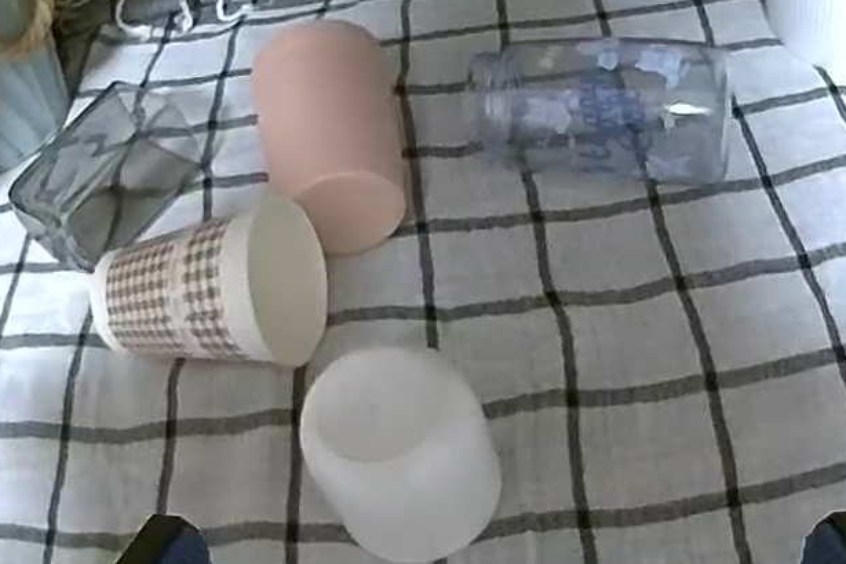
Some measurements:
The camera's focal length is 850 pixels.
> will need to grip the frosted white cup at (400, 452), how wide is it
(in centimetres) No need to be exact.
Approximately 6 centimetres.
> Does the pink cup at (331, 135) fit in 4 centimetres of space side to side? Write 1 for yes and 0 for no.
0
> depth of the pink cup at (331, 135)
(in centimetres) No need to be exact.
Approximately 38 centimetres.
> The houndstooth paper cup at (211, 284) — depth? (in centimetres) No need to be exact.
Approximately 33 centimetres.
